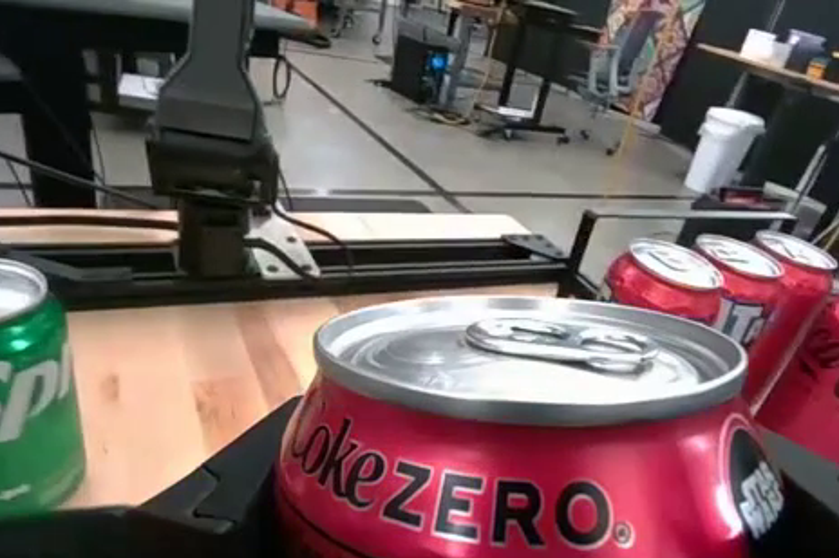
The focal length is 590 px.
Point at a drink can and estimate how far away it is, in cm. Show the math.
Position in the image: (664, 279)
Edges: (611, 265), (718, 290)
Apparent size = sqrt((718 - 611)^2 + (290 - 265)^2) = 110 px
Actual size ≈ 5.8 cm
Distance from the camera = focal length * actual size / apparent size = 590 * 5.8 / 110 = 31.1 cm
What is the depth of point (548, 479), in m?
0.06
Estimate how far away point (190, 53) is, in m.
0.42
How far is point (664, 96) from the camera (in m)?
4.31
